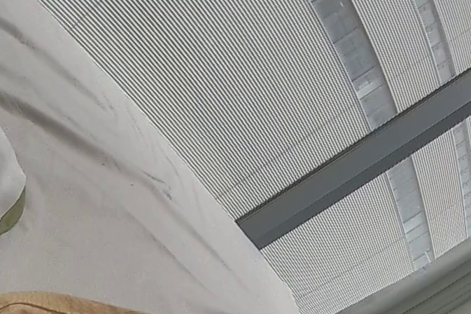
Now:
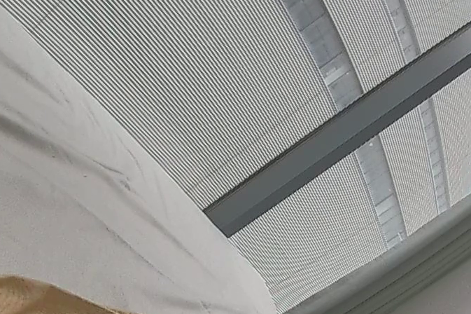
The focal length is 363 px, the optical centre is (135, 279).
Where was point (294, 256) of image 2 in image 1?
[321, 272]
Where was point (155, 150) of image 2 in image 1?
[189, 159]
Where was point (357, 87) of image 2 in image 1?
[390, 103]
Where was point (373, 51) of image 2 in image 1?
[406, 66]
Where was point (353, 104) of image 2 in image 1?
[388, 123]
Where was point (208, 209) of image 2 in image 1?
[240, 221]
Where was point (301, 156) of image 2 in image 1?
[333, 172]
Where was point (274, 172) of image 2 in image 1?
[306, 186]
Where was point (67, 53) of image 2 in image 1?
[107, 60]
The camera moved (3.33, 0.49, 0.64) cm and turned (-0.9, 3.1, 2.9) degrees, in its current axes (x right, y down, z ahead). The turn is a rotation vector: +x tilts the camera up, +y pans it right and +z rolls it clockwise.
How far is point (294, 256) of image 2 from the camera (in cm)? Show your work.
In image 1: (321, 272)
Lens distortion: too large to triangulate
Depth by eye: about 160.7 cm
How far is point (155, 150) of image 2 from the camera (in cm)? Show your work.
In image 1: (189, 159)
Lens distortion: small
Corrected for the turn = (189, 159) rotated by (0.9, -3.1, -2.9) degrees = (163, 151)
Parallax in x = 163 - 155 = 8 px, too small to triangulate
Depth by eye: about 127.4 cm
